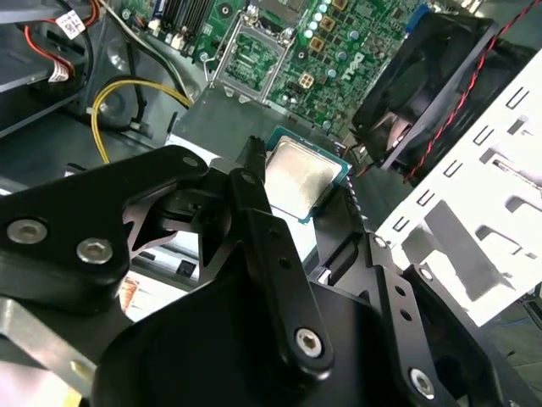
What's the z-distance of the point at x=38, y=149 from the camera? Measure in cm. 27.6
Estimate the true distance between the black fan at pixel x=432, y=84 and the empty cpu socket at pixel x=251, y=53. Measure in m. 0.164
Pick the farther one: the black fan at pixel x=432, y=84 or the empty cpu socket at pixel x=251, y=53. empty cpu socket
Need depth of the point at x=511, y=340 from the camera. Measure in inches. 73.6
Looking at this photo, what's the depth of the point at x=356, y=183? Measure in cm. 27.9
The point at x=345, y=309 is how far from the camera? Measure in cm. 8.7
